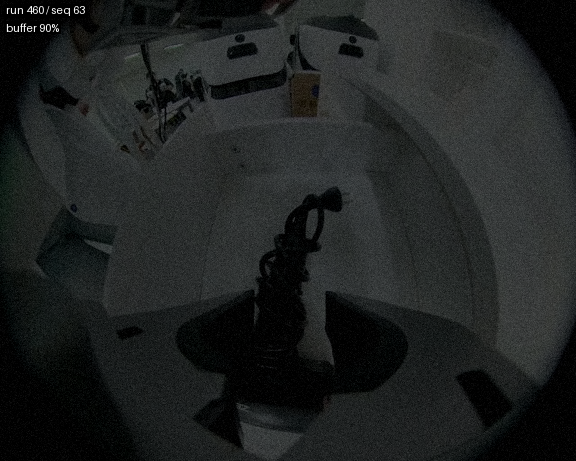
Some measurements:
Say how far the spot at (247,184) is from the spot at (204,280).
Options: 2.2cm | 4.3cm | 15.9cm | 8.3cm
15.9cm
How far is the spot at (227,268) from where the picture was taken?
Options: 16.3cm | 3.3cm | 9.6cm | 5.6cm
16.3cm
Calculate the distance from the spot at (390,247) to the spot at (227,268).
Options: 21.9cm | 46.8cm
21.9cm
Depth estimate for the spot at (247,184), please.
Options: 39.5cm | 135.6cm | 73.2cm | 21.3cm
21.3cm
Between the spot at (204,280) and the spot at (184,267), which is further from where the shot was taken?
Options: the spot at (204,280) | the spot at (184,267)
the spot at (204,280)
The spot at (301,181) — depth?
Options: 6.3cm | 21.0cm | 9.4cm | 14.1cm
21.0cm
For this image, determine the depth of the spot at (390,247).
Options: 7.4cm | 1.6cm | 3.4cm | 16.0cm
16.0cm
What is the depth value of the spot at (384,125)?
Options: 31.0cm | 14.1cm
14.1cm
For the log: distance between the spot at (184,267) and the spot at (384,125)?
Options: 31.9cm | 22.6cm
31.9cm
